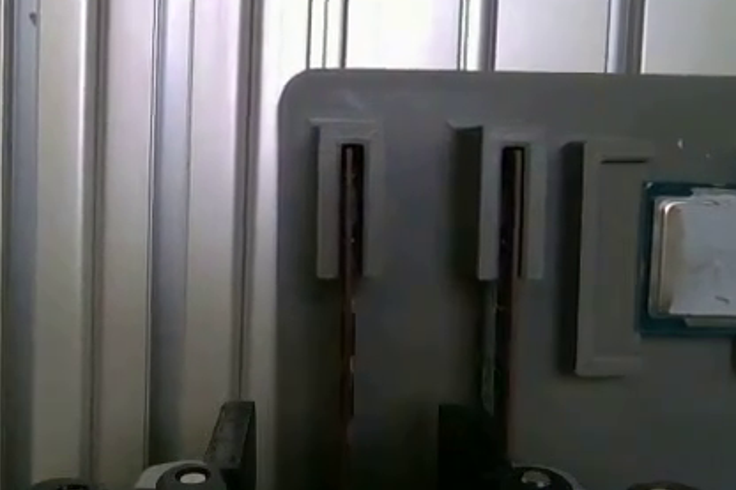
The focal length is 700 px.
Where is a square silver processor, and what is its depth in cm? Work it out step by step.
Pixel: (715, 239)
Endpoints: (712, 323), (721, 190)
Apparent span = sqrt((721 - 712)^2 + (323 - 190)^2) = 133 px
Physical span ≈ 3.2 cm
Distance = focal length * physical span / apparent span = 700 * 3.2 / 133 = 16.8 cm
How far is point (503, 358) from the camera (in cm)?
16.4
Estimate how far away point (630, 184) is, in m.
0.167
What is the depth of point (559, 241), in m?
0.174
